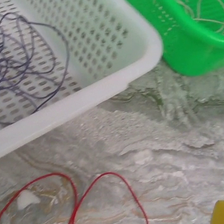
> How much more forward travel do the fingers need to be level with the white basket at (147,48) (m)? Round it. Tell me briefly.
Looks like 0.15 m.
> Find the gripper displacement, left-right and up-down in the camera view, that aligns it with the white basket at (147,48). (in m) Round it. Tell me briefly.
Just 0.05 m right and 0.04 m up.
